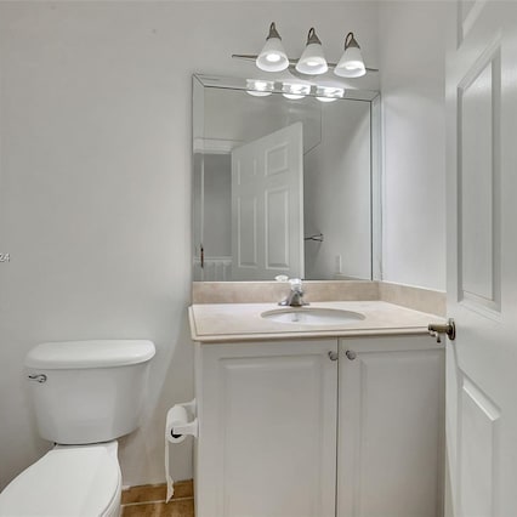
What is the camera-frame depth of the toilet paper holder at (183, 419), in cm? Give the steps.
Edges: (177, 403), (177, 443)
Physical size parallel to the image plane ≈ 13.0 cm
Size in the image = 443 - 403 = 40 px
Focal length ≈ 360 px
Depth = focal length · physical size / size in the image = 360 · 13.0 / 40 = 117.0 cm
